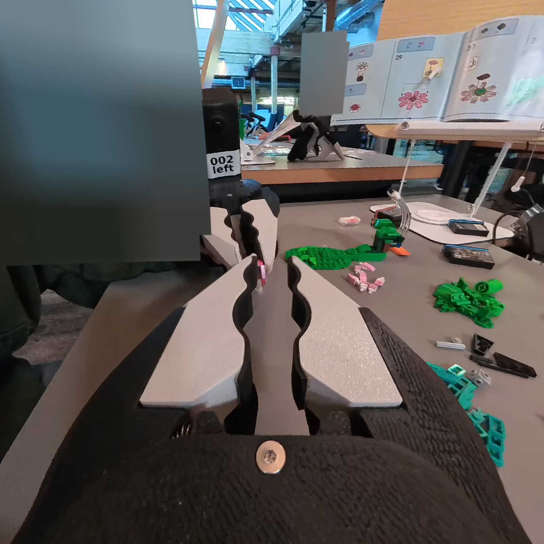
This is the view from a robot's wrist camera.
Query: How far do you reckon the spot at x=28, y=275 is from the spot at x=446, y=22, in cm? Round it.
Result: About 67 cm apart.
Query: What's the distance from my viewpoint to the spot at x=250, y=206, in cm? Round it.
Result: Roughly 24 cm from the viewpoint.
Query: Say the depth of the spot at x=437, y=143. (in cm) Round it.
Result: Roughly 438 cm.
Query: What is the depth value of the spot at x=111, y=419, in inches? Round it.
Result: It's about 2 in away.
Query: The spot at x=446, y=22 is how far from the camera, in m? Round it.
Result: 0.41 m or so.
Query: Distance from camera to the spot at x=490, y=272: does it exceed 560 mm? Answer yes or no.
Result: No
